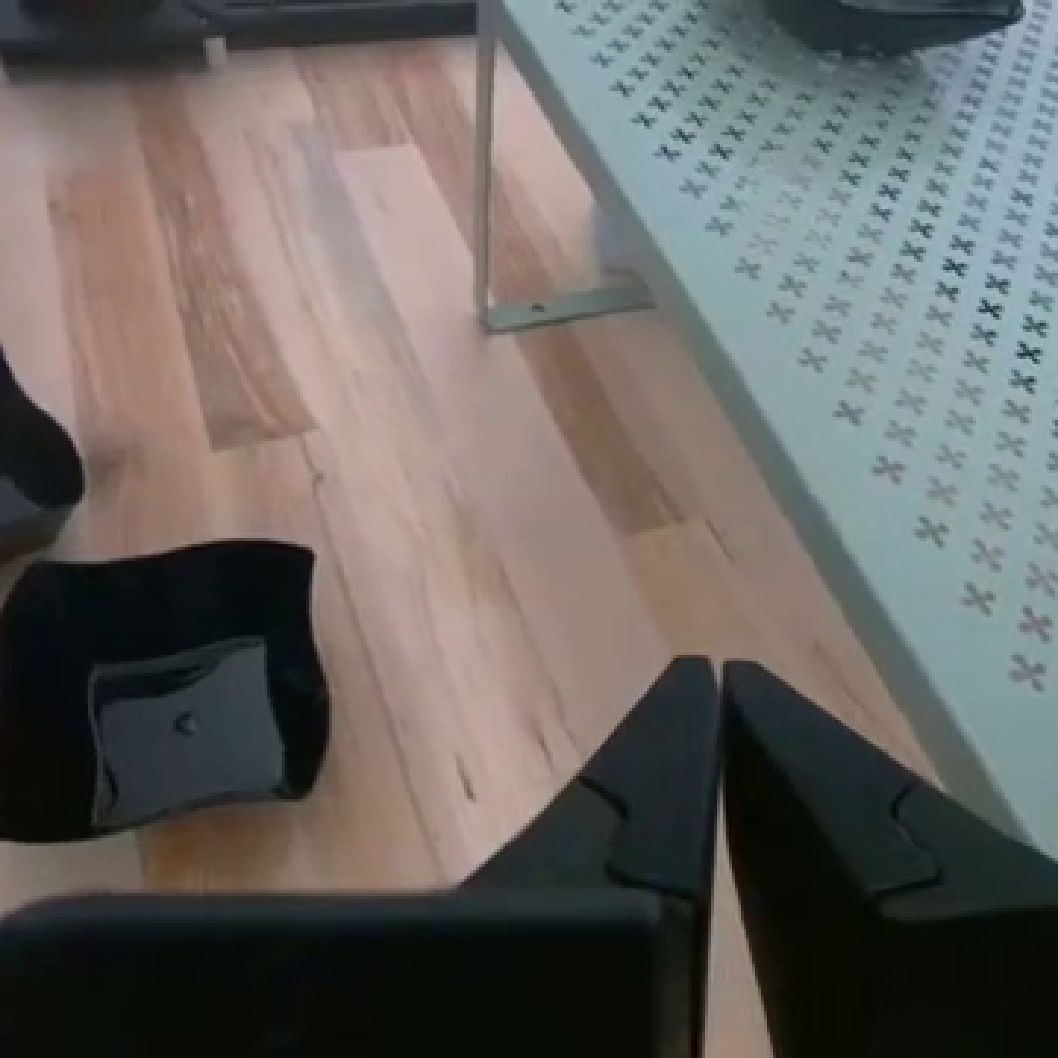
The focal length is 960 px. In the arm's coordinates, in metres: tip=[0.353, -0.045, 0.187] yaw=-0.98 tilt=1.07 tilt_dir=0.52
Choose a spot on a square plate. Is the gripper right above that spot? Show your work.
Square plate: at (157, 692)
Going straight down, the gripper lands: below the picture
Gap right in the picture ~ -0.134 m
Gap up in the picture ~ 0.100 m
Picture right, in the arm's axes = (cos(yaw), sin(yaw)) = (cos(-0.98), sin(-0.98)) = (0.557, -0.830)
Picture up, in the arm's axes = (-sin(yaw), cos(yaw)) = (0.830, 0.557)
Move = gap right * picture right + gap up * picture up = -0.134 * (0.557, -0.830) + 0.100 * (0.830, 0.557) = (0.008, 0.167) m
New position = tip + move = (0.353, -0.045) + (0.008, 0.167) = (0.361, 0.122) m
Length of the move = sqrt(0.008**2 + 0.167**2) = 0.167 m
Lined up (within 0.02 m)? 0.167 >= 0.02, so no
